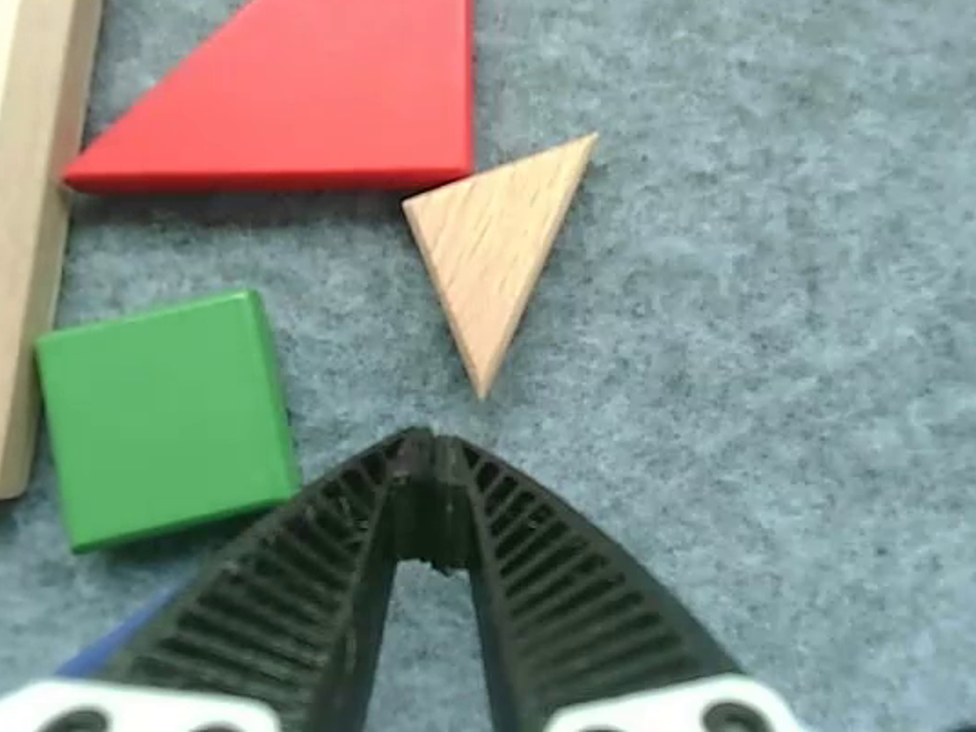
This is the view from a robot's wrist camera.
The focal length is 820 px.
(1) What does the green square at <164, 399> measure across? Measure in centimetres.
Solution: 3.5
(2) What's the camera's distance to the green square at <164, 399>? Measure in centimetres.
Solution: 12.8
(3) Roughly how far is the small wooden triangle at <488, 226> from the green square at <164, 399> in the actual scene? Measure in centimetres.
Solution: 5.7
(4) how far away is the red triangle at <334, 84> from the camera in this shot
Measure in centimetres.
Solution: 13.6
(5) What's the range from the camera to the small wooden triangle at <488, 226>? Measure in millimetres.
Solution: 131
